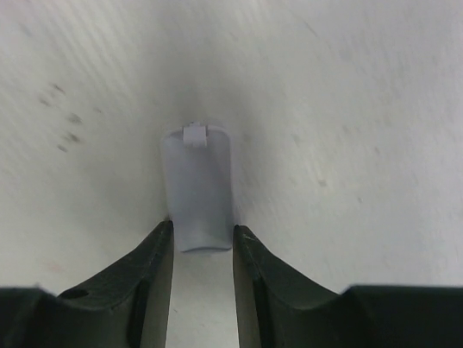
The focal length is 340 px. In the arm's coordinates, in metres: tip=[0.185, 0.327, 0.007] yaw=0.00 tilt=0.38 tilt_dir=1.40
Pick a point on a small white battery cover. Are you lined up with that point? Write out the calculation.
Small white battery cover: pixel (197, 185)
Spot straight below the gripper: (202, 228)
Offset right in the image ≈ -0.002 m
Offset up in the image ≈ 0.022 m
Image right, in the arm's axes = (cos(yaw), sin(yaw)) = (cos(0.00), sin(0.00)) = (1.000, 0.000)
Image up, in the arm's axes = (-sin(yaw), cos(yaw)) = (0.000, 1.000)
Move = offset right · image right + offset up · image up = -0.002 · (1.000, 0.000) + 0.022 · (0.000, 1.000) = (-0.002, 0.022) m
New position = tip + move = (0.185, 0.327) + (-0.002, 0.022) = (0.183, 0.349) m
Length of the move = √((-0.002)² + 0.022²) = 0.022 m
Lined up (within 0.02 m)? 0.022 ≥ 0.02, so no
